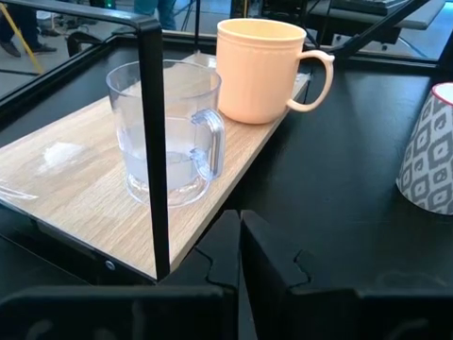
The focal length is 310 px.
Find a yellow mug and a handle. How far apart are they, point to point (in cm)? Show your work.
Yellow mug: pixel (260, 55), depth ≈ 27.0 cm
Handle: pixel (315, 53), depth ≈ 27.8 cm
Difference in the image plane ≈ 5.2 cm
Depth difference = 27.8 − 27.0 = 0.8 cm
Total distance = √(difference in the image plane² + depth difference²) = √(5.2² + 0.8²) = 5.3 cm
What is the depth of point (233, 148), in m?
0.29
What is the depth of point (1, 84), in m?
2.53
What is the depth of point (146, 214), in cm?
21.0
